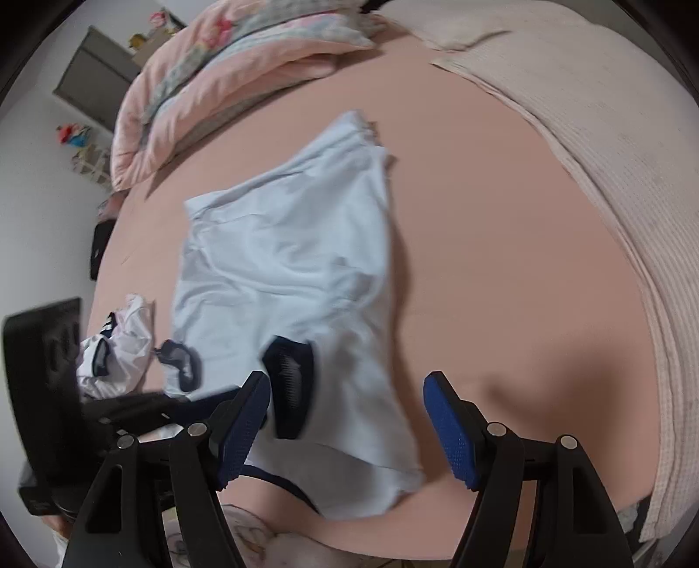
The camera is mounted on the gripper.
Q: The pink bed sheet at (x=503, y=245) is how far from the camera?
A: 19.7 cm
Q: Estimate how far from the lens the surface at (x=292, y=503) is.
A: 20.5 cm
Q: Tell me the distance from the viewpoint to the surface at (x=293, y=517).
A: 20.0 cm
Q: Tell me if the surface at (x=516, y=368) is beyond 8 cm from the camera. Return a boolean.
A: True
